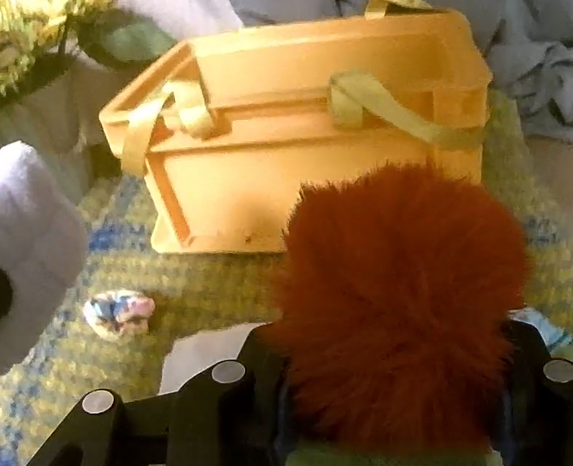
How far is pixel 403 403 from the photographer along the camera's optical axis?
79mm

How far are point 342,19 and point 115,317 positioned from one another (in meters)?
0.34

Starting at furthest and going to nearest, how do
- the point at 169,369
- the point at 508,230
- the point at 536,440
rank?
the point at 169,369
the point at 508,230
the point at 536,440

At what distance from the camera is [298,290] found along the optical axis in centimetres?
9.4

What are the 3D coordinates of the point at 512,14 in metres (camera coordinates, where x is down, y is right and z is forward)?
(-0.251, 0.253, 0.426)

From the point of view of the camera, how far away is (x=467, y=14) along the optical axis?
39.1cm

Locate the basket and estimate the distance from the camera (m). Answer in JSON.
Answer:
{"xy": [239, 198], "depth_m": 0.360}

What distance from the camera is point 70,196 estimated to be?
0.48 m

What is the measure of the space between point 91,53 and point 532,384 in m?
0.53

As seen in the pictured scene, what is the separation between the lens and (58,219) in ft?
0.53

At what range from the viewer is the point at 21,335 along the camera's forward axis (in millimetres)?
158

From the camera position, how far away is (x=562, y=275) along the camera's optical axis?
0.956 ft

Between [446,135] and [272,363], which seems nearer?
[272,363]

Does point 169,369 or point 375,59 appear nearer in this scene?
point 169,369

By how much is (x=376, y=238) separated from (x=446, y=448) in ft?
0.15

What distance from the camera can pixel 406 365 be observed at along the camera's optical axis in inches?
3.18

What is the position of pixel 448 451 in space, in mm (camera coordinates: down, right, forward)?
(44, 29, 77)

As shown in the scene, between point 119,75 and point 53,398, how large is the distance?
363mm
